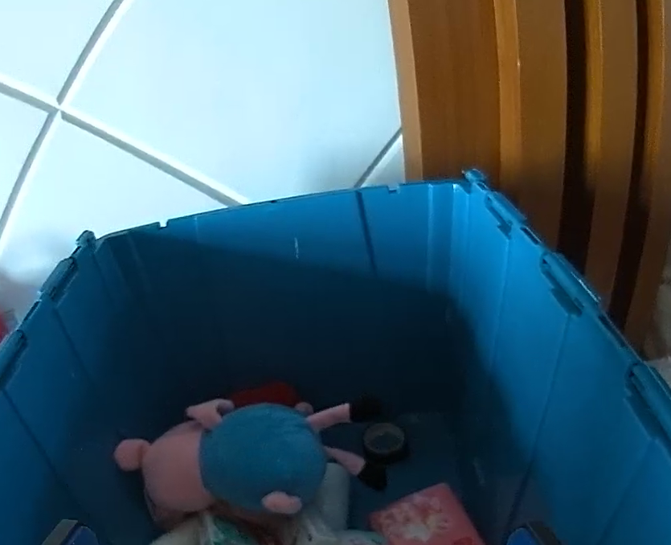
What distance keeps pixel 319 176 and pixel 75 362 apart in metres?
0.435

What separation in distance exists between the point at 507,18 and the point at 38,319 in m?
0.593

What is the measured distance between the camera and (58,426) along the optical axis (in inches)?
12.57

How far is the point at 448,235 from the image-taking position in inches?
19.63

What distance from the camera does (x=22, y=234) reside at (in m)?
0.597

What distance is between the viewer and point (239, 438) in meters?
0.387

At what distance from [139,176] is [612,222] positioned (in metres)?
0.695

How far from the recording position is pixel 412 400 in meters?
0.579

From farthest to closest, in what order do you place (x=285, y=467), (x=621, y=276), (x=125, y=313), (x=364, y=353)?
(x=621, y=276) > (x=364, y=353) > (x=125, y=313) > (x=285, y=467)

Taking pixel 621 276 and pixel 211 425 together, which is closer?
pixel 211 425

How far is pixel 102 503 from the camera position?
344mm

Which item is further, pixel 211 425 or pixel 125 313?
pixel 125 313

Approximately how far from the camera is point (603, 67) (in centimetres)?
57.0

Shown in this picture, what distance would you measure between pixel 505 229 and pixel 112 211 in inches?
19.90

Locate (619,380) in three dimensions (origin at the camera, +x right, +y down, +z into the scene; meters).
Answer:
(0.148, 0.048, 0.222)

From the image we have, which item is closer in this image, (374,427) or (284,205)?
(284,205)

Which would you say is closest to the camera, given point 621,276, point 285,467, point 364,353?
point 285,467

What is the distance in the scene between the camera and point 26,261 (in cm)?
61.3

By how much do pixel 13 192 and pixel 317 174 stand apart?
1.395 ft

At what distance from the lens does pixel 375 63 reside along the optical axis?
64.8cm

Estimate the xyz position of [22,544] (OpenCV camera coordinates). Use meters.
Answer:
(-0.201, 0.164, 0.235)

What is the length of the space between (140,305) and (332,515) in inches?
11.68

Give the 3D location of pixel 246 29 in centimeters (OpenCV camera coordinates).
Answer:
(-10.7, -32.1, 58.2)
